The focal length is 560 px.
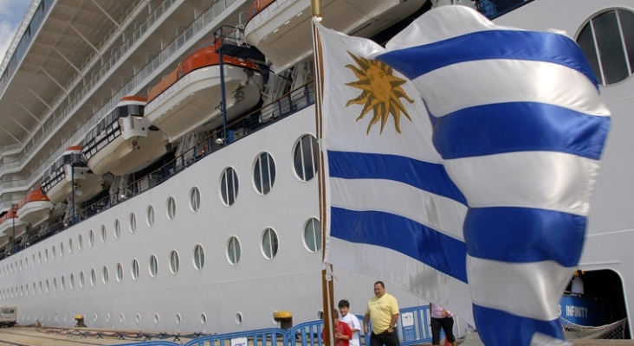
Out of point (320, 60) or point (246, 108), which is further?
point (246, 108)

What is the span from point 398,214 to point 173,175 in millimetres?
11482

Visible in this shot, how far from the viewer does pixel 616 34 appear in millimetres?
5984

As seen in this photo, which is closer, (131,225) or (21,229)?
(131,225)

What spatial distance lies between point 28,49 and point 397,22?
2120 centimetres

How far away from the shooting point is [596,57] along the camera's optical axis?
20.0ft

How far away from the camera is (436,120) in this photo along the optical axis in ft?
10.2

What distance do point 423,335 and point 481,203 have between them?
5702 mm

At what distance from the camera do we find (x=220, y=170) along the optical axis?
12383mm

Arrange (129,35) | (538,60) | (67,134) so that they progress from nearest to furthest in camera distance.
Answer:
(538,60)
(129,35)
(67,134)

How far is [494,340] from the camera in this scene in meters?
2.67

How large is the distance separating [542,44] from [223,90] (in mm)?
10884

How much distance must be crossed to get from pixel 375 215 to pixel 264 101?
10.9 meters

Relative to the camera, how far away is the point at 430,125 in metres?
3.81

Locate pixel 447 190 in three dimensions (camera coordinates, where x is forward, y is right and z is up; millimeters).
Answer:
(3666, 850, -116)

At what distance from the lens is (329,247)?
4.28 m

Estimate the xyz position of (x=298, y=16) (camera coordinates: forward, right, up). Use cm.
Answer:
(1045, -35, 290)

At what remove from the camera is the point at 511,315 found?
2.55 m

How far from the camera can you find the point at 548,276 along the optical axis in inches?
97.2

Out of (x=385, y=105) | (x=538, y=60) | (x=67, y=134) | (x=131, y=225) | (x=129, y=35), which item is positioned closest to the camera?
(x=538, y=60)

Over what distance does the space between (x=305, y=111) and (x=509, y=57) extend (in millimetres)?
7281

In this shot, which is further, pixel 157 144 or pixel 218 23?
pixel 157 144

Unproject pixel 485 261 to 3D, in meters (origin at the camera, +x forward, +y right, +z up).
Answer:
(2.66, 0.80, -0.42)
